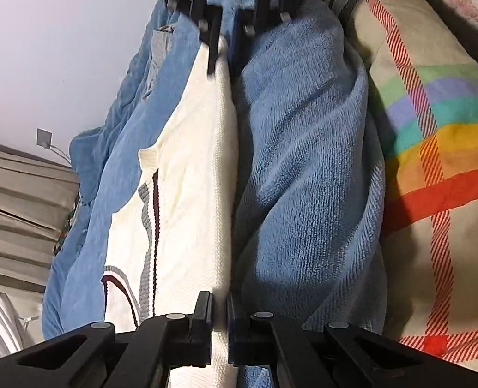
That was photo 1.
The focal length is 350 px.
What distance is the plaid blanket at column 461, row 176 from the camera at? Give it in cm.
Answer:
14.2 centimetres
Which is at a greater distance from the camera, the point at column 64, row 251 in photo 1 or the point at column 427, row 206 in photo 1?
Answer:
The point at column 64, row 251 in photo 1
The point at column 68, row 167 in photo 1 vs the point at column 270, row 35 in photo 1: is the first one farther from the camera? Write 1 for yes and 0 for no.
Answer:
1
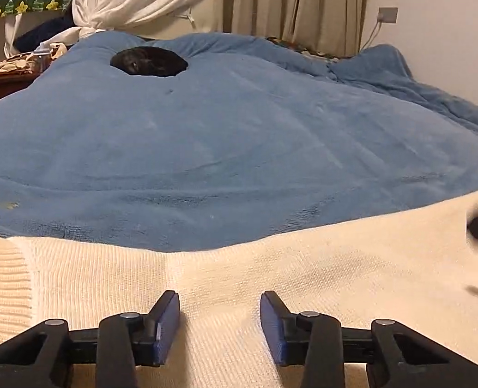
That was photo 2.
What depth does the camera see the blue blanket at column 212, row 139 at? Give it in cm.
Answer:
38.6 centimetres
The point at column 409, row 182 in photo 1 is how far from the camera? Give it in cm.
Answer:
16.9 centimetres
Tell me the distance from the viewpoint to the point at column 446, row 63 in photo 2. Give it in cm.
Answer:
122.4 centimetres
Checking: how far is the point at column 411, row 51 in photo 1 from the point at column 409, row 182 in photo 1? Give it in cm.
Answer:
9.4 centimetres
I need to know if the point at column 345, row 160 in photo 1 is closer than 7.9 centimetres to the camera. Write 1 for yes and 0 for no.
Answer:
0
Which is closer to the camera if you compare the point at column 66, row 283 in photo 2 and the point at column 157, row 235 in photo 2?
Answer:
The point at column 66, row 283 in photo 2
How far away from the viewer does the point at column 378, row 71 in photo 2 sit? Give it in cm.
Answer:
140.4 centimetres
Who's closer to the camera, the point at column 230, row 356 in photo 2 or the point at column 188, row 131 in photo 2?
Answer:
The point at column 230, row 356 in photo 2
